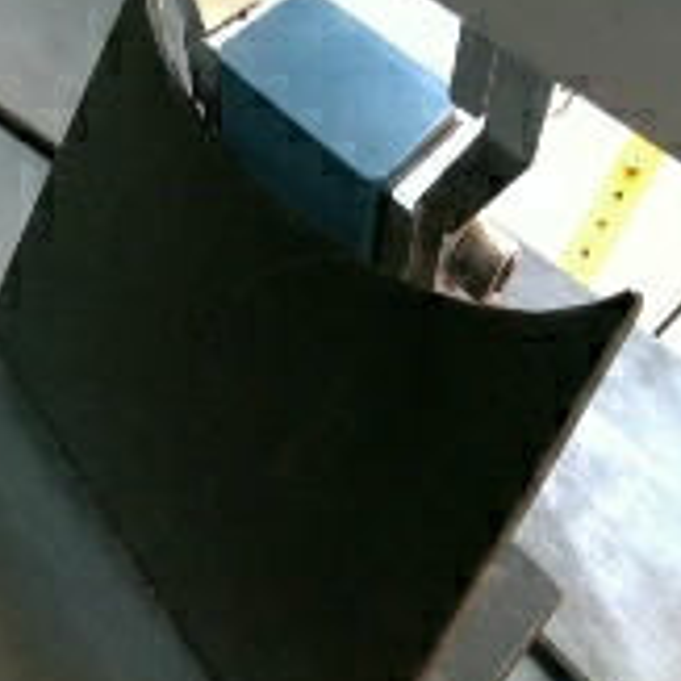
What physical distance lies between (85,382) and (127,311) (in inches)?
0.59

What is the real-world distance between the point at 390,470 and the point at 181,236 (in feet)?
0.186

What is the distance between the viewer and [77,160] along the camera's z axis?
14.8cm

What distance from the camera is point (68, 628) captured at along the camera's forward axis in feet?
0.297

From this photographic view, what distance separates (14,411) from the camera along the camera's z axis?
0.130 metres

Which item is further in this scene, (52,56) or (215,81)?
(52,56)

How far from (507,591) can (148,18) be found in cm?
14.1

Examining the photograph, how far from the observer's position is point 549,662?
295 millimetres

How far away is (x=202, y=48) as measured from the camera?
12.8 cm

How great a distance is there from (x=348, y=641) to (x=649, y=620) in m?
0.257

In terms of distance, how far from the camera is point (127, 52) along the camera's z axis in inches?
5.75

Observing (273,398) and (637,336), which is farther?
(637,336)

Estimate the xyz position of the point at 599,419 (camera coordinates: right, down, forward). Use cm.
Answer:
(14.4, 3.4, 37.9)

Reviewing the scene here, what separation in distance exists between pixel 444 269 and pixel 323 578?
1.82 inches

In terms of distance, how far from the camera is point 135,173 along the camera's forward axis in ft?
0.454

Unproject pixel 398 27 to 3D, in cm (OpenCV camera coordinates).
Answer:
(5.7, -23.6, 69.0)

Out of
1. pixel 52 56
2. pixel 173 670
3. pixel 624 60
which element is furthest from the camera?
pixel 52 56

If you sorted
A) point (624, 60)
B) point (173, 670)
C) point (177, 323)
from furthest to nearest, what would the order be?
point (177, 323)
point (173, 670)
point (624, 60)

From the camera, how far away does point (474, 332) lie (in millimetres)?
100

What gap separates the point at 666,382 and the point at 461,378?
1.155 ft

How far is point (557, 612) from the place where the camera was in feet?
0.993

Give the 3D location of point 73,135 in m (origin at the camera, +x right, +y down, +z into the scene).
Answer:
(-0.063, -0.036, 0.151)

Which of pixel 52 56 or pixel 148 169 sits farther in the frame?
pixel 52 56
